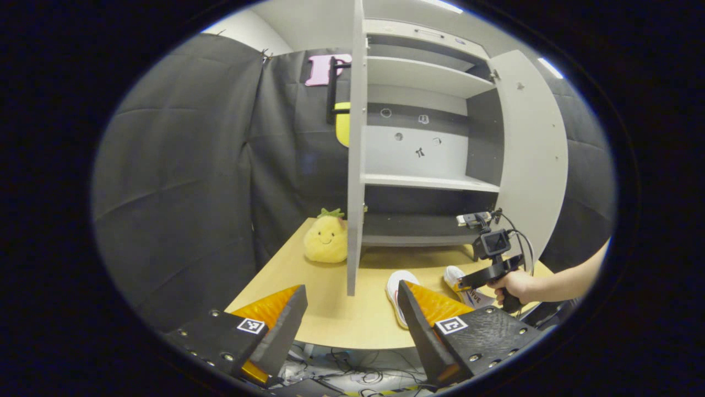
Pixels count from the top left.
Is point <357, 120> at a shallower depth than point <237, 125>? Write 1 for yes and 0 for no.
1

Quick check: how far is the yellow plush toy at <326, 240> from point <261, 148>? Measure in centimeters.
68.4 cm

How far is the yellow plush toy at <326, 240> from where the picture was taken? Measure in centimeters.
55.8 cm

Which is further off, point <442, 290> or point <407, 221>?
Point <407, 221>

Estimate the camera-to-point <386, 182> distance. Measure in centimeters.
45.1 cm

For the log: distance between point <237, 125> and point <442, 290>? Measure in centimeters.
117.4 cm

